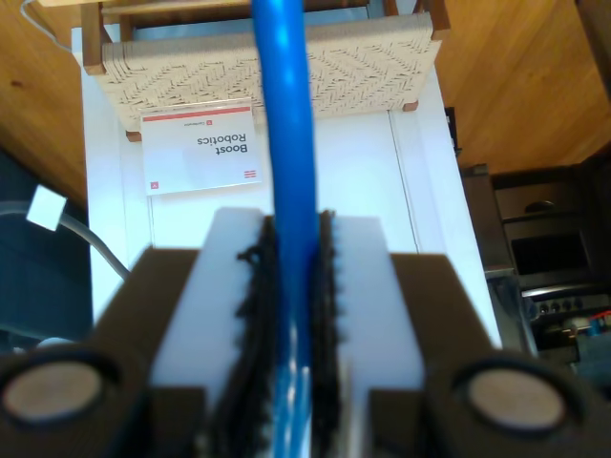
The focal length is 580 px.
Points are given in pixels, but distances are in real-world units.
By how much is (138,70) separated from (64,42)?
0.660 metres

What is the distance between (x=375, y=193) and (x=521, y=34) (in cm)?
91.8

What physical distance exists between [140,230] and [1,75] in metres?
0.876

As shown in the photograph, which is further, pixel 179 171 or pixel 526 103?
pixel 526 103

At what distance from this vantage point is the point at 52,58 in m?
1.917

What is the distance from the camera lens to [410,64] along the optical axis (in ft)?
4.894

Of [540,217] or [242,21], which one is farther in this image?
[540,217]

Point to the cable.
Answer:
(287, 114)

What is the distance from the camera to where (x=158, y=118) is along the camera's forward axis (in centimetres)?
156.7

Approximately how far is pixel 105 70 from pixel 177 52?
172 millimetres

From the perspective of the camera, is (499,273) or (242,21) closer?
(242,21)

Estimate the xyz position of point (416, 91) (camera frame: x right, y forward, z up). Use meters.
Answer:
(0.290, 1.620, 0.377)

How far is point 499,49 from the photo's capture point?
6.998 ft

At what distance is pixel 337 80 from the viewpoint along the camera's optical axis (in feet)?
4.967

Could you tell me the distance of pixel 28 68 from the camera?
6.385 ft

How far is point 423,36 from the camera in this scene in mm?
1391

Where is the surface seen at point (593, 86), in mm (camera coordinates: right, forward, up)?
(1187, 2476, 595)

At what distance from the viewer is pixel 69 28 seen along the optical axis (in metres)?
1.803
